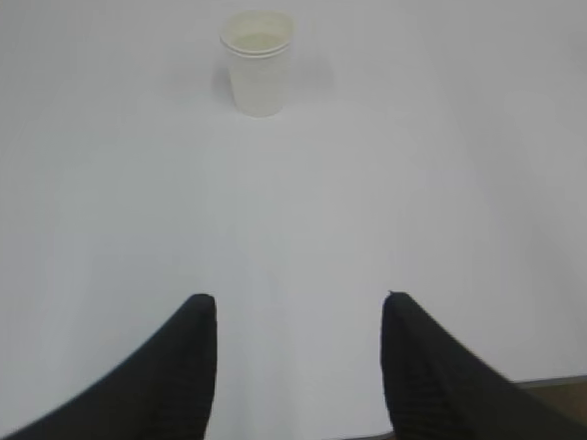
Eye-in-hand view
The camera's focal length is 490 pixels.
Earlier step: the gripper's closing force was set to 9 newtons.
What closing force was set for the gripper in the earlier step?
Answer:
The closing force was set to 9 newtons.
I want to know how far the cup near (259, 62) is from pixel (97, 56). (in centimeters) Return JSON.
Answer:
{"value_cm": 23.4}
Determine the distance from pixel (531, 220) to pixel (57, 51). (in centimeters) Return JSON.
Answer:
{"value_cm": 54.2}
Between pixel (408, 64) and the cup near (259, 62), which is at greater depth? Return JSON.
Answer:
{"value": "pixel (408, 64)"}
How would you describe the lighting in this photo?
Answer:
The lighting is soft and fairly even, with only faint shadows.
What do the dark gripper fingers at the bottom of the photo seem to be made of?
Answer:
black plastic or rubber
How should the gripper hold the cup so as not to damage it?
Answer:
gently, by its sides
